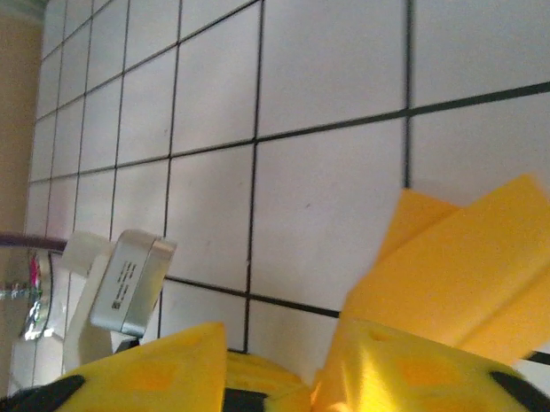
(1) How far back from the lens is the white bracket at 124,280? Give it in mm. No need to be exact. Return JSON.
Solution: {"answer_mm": 143}
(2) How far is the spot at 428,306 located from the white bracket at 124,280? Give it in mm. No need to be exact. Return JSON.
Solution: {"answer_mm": 129}
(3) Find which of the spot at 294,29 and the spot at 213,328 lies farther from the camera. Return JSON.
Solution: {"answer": "spot at 294,29"}
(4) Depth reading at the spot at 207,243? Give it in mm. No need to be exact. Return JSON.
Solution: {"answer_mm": 253}
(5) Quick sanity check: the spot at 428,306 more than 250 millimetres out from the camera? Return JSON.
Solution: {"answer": false}
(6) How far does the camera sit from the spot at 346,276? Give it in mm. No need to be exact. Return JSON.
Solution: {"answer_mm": 178}
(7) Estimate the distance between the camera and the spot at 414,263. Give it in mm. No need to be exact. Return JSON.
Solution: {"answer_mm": 156}
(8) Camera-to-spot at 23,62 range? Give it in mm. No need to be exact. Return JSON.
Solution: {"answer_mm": 607}
